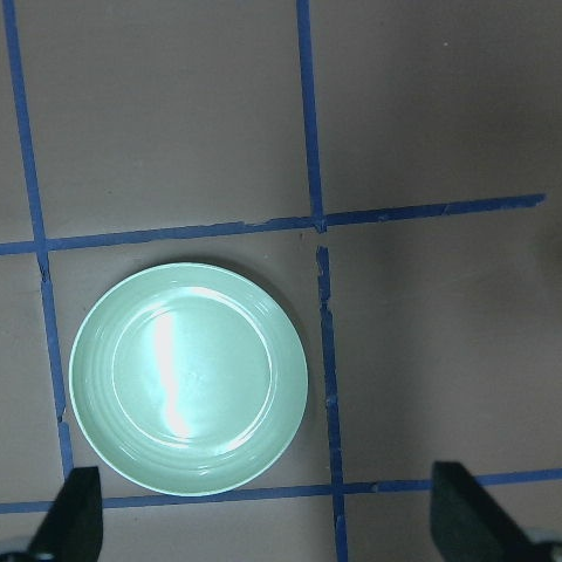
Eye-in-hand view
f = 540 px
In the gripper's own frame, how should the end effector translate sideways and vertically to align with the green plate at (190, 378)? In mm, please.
left by 39; down by 61
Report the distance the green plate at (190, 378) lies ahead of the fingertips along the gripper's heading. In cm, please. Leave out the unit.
31.5
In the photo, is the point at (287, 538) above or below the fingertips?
below
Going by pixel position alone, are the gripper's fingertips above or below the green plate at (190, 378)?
below
